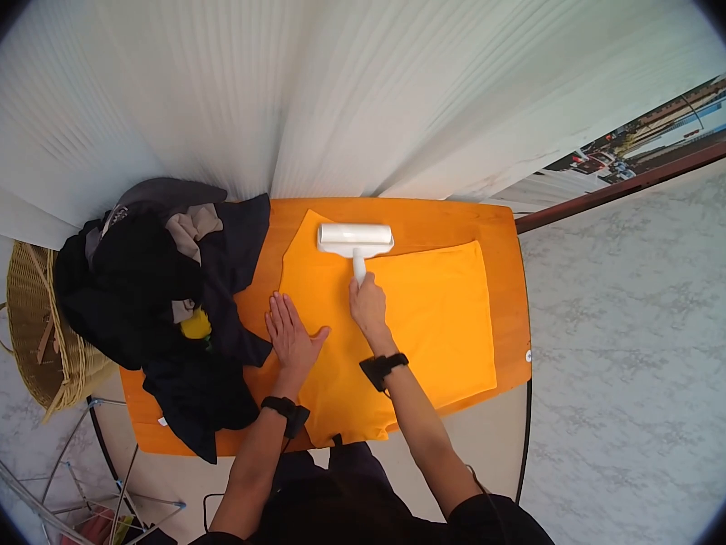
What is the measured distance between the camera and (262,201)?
0.60 metres

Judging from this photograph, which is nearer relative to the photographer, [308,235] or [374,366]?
[374,366]

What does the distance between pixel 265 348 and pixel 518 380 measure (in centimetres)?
75.8

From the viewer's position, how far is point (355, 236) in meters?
0.61

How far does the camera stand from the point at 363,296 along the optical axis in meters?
0.53

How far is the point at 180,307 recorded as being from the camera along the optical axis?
1.376 ft

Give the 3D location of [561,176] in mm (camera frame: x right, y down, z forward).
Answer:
(831, -402, 906)

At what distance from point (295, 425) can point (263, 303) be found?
26.3 cm

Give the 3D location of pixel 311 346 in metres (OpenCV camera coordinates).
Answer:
(-0.105, 0.152, 0.552)

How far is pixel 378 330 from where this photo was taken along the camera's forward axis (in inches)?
19.35

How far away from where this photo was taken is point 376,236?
0.63 metres

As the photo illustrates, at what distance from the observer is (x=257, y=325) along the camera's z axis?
1.832 feet

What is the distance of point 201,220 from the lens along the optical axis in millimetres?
489

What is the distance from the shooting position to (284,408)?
43.3 cm

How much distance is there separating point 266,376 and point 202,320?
0.19 meters

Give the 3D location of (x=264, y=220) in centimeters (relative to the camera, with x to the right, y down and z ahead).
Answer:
(-22.3, -11.8, 59.8)

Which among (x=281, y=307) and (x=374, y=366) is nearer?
(x=374, y=366)

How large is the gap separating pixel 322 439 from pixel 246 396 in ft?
0.65

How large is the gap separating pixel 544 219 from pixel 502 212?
0.78 m

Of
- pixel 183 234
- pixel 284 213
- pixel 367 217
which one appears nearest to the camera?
pixel 183 234

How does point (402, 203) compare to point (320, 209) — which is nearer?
point (320, 209)

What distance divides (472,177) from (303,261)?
0.47m

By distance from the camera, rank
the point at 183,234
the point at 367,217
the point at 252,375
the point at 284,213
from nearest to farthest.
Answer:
1. the point at 183,234
2. the point at 252,375
3. the point at 284,213
4. the point at 367,217
